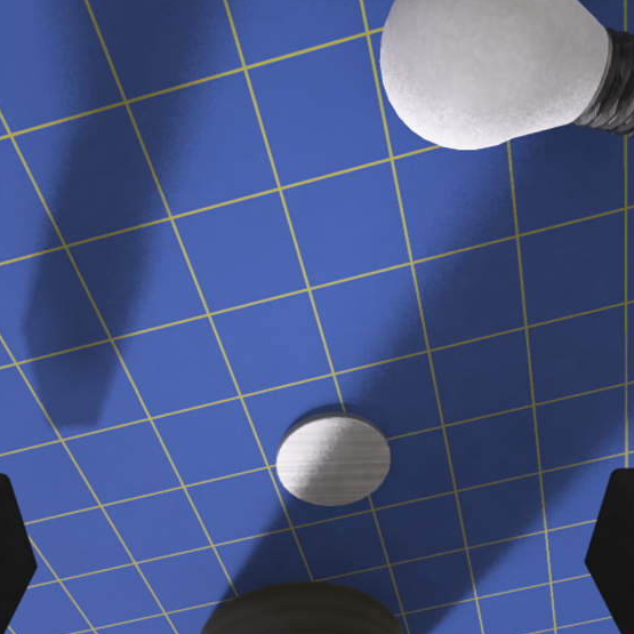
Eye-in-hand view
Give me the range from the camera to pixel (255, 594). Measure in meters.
Approx. 0.131m.
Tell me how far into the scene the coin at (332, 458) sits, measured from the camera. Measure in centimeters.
Approx. 11.3cm.
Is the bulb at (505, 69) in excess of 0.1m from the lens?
Nope.
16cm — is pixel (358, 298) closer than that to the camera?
Yep.
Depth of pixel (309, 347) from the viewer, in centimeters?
Approx. 10.3cm.
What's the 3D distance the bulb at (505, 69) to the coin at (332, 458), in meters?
Approx. 0.077m.
